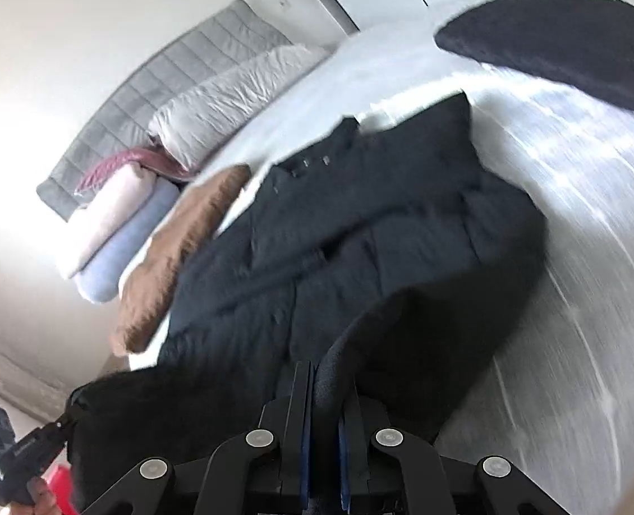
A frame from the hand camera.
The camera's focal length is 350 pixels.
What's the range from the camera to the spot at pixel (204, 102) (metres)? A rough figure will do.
I'd estimate 1.39m.
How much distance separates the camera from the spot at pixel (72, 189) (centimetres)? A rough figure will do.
Looks like 154cm.
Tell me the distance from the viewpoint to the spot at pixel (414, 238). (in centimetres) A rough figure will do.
About 34cm.
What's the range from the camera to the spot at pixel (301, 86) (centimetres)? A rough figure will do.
134cm.
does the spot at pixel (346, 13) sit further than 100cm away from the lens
Yes.
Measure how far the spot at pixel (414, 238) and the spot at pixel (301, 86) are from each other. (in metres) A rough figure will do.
I get 1.24m.
